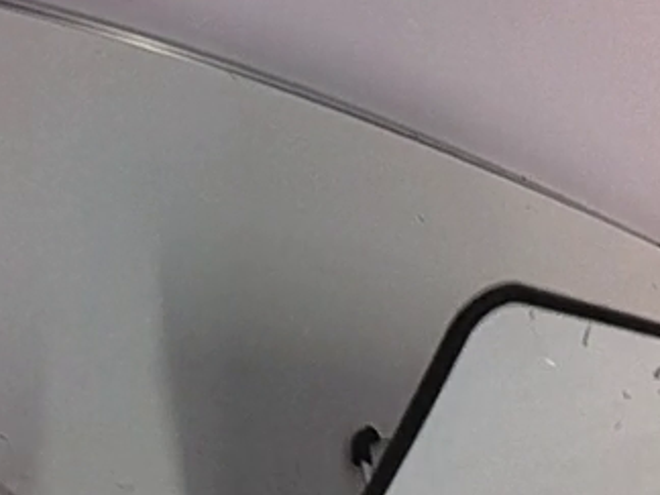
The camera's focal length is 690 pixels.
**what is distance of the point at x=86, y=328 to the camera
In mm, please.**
349mm

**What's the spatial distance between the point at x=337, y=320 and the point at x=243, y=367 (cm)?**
8.3cm

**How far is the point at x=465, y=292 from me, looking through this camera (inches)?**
21.3in

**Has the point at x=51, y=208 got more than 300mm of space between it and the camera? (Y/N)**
Y

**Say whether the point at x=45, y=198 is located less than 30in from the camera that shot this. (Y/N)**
Y

